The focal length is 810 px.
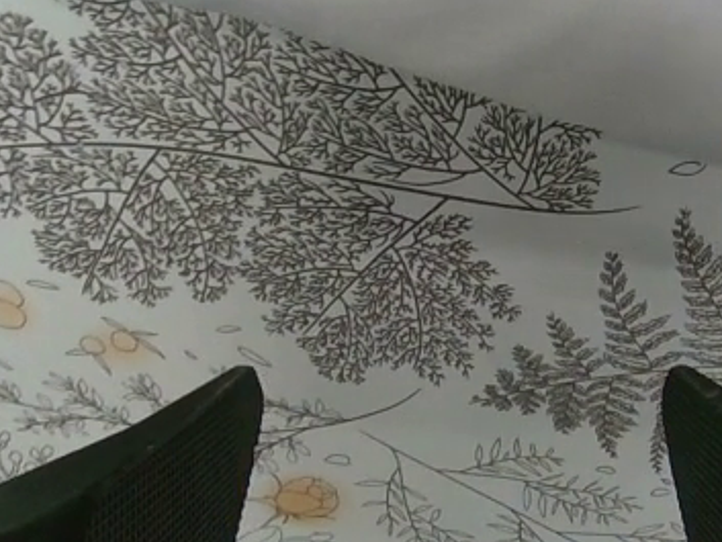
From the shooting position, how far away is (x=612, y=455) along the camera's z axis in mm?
200

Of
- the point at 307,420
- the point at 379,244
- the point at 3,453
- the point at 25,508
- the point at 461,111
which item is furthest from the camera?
the point at 3,453

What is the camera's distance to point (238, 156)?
0.173 metres

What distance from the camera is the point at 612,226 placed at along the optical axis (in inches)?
6.47

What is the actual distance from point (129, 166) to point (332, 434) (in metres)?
0.085

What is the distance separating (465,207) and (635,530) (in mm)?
111

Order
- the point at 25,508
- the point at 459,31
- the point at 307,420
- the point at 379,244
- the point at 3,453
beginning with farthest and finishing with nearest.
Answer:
the point at 3,453 → the point at 307,420 → the point at 379,244 → the point at 459,31 → the point at 25,508

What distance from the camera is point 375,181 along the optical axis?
0.557ft

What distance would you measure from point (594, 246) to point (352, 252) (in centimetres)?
5.3

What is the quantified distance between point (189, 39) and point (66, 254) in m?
0.065

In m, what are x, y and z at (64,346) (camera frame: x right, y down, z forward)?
(-0.074, 0.019, 0.214)

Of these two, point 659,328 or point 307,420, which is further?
point 307,420

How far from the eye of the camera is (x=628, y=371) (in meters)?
0.184

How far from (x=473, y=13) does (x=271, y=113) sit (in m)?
0.056

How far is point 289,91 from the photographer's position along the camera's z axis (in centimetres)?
16.2

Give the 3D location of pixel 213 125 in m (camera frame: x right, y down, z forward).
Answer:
(-0.030, -0.030, 0.170)

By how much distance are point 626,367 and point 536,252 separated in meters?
0.039

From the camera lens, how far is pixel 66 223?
0.192 m

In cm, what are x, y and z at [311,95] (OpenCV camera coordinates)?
(-0.9, -3.5, 16.2)

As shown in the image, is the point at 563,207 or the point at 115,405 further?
the point at 115,405

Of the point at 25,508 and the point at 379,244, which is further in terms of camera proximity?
the point at 379,244

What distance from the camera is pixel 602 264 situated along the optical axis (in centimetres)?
17.0

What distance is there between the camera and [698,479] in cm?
12.1
